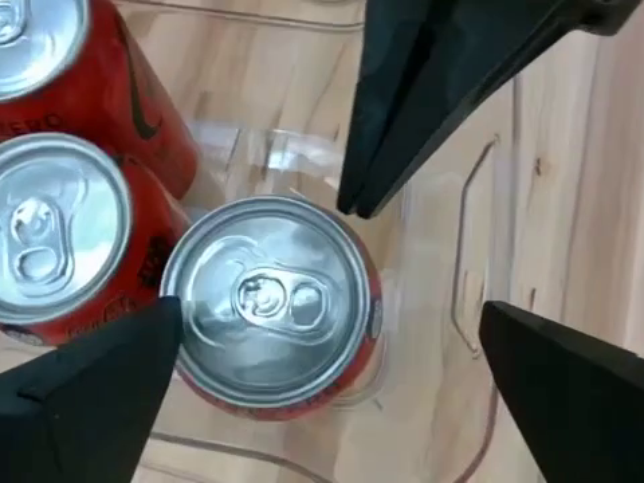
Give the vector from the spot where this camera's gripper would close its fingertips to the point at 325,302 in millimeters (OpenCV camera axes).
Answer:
(-2, -5, 1)

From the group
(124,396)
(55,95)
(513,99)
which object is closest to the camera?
(124,396)

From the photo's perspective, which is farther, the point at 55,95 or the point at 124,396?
the point at 55,95

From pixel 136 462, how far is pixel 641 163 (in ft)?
0.975

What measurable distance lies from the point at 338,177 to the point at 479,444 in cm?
15.9

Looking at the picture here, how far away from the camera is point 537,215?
252 mm

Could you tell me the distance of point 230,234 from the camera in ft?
0.369

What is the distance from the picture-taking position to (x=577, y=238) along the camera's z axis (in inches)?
9.82

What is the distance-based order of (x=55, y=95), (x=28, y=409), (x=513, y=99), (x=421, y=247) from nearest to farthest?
(x=28, y=409)
(x=55, y=95)
(x=421, y=247)
(x=513, y=99)

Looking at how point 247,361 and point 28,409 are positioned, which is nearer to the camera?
point 28,409

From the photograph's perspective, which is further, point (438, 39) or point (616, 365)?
point (438, 39)

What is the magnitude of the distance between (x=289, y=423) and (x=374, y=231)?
0.112 metres

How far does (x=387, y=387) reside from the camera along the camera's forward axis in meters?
0.228

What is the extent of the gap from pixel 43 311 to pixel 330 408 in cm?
15.5

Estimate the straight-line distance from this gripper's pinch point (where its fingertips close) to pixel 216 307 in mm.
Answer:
30

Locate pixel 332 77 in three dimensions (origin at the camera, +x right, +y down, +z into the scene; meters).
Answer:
(0.006, -0.101, 0.268)

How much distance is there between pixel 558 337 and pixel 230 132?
216 millimetres

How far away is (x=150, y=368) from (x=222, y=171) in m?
0.179

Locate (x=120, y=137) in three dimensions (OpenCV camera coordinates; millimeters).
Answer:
(-75, -38, 156)

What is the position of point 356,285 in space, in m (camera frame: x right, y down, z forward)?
(0.009, 0.011, 0.112)

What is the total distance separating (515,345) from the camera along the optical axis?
0.094 metres

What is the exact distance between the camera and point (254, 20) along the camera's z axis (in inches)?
10.82

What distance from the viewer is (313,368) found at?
10.7 centimetres

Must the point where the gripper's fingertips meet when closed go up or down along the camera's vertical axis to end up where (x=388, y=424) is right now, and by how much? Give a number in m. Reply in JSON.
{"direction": "down", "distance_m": 0.074}

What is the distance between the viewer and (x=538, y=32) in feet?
0.317

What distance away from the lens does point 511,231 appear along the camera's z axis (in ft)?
0.818

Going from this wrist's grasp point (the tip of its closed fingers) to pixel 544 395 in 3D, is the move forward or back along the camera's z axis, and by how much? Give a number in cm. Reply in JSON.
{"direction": "back", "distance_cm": 2.3}
